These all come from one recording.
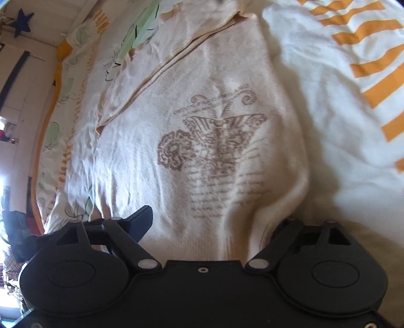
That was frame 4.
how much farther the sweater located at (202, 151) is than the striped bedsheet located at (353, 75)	0.08 meters.
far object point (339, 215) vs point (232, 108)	Point (232, 108).
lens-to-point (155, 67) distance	0.26 meters.
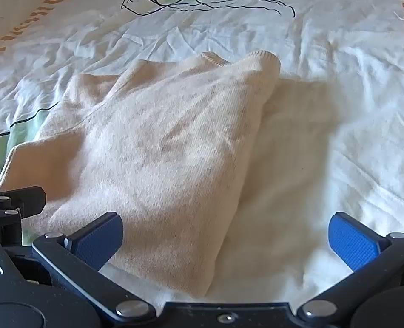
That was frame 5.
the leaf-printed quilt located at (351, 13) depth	0.39 meters.
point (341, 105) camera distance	0.28 meters.
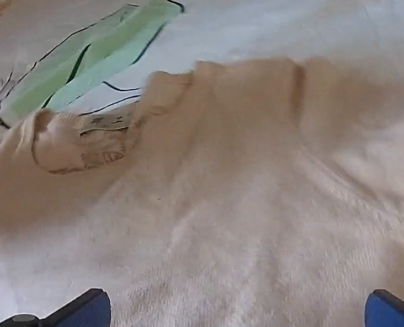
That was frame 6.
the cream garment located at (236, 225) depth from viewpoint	0.21 meters.
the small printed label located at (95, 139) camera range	0.31 meters.
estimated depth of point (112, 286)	0.20 meters.
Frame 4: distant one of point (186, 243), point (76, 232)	Point (186, 243).
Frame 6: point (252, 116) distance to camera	0.27 meters.
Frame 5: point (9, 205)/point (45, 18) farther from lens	Point (45, 18).
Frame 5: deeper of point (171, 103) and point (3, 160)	Point (3, 160).
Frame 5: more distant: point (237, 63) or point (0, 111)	Point (0, 111).
